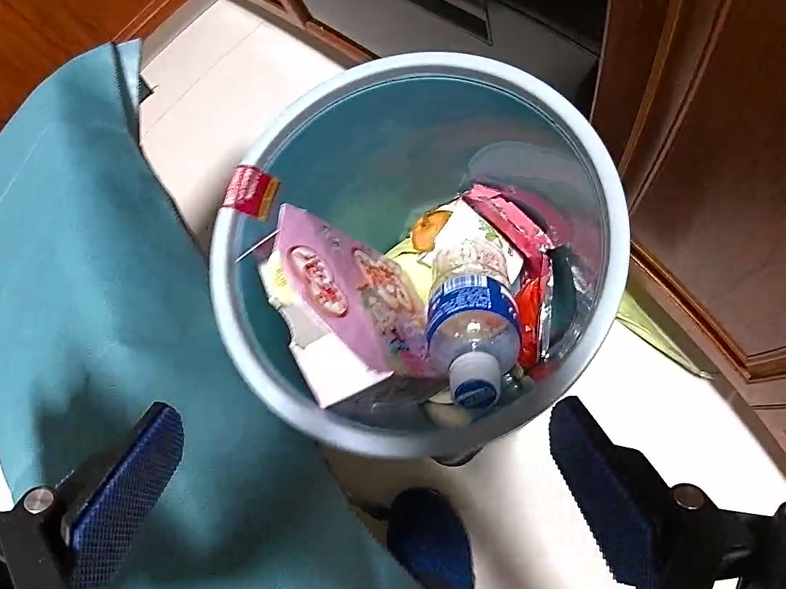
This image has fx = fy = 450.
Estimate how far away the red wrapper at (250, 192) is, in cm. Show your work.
Real span ≈ 3.1 cm
Endpoints: (243, 214), (259, 169)
Span in pixels = √((259 - 243)² + (214 - 169)²) = 48 px
Distance from the camera = focal length × real span / span in pixels = 450 × 3.1 / 48 = 29.1 cm
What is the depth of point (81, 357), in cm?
20.9
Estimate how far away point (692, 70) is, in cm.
20.1
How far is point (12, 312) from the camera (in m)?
0.246
